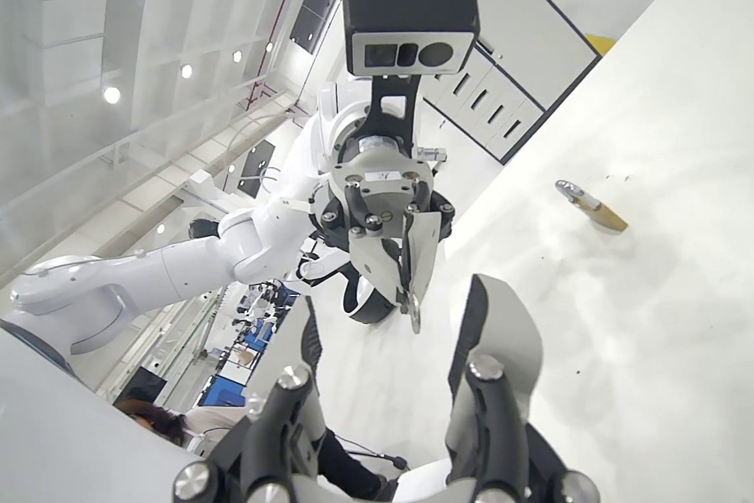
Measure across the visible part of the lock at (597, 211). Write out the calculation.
Physical size: about 6.9 cm
Edges: (557, 180), (622, 231)
Apparent size = sqrt((622 - 557)^2 + (231 - 180)^2) = 83 px
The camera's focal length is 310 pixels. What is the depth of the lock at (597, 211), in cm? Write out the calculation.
Distance from the camera = focal length * physical size / apparent size = 310 * 6.9 / 83 = 25.8 cm
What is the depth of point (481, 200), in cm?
52.0
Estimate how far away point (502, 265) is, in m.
0.39
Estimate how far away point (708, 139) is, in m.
0.21
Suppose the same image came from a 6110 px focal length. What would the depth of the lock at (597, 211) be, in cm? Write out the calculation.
Distance from the camera = focal length * physical size / apparent size = 6110 * 6.9 / 83 = 507.9 cm
